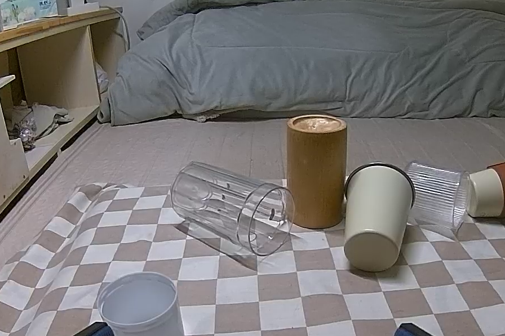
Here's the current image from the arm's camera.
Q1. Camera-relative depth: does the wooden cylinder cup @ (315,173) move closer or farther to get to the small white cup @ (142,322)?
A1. closer

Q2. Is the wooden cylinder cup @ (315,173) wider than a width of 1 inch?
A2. Yes.

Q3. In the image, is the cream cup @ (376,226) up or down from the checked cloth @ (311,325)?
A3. up

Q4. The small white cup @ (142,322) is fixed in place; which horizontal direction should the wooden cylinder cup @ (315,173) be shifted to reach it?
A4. left

